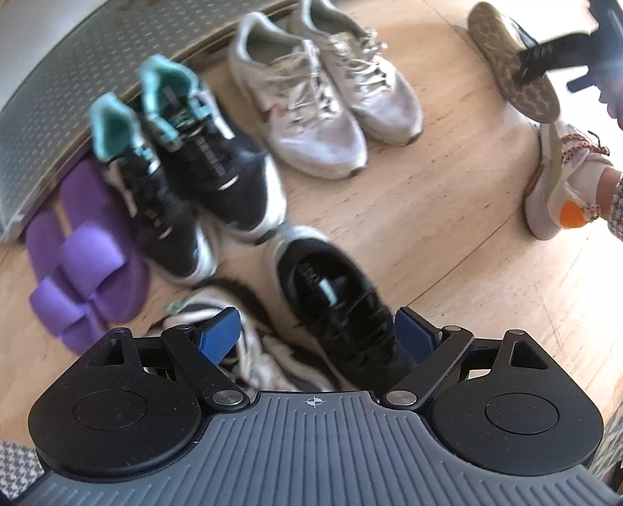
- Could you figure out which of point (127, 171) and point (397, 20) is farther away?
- point (397, 20)
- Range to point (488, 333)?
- 35.3 cm
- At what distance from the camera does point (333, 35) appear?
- 27.0 cm
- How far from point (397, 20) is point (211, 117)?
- 35.3 cm
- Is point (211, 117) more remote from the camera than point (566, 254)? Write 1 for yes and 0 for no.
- 0
